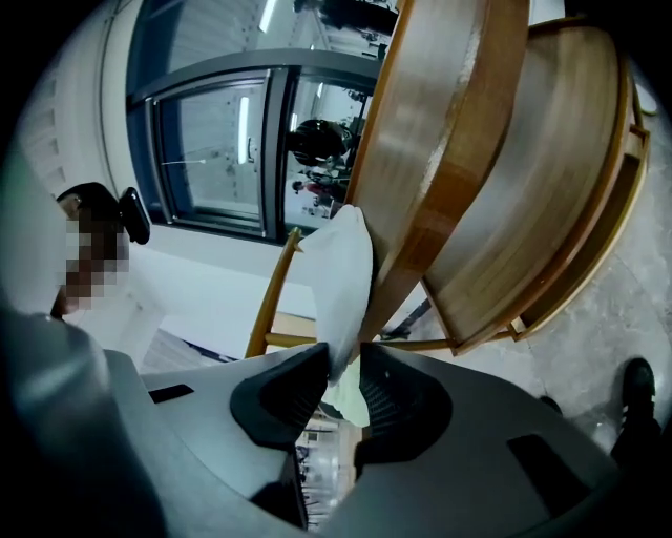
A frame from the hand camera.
Comparing how far point (219, 181) and point (450, 316) are from the camera, the nearer is point (450, 316).
In camera coordinates, point (239, 252) has a depth of 80 cm.
Seen from the camera, point (292, 128) lies at a depth of 62 cm.
Of point (209, 235) and point (256, 331), the camera is farther from point (209, 235).
From the lens, point (292, 189) is about 90 cm away.
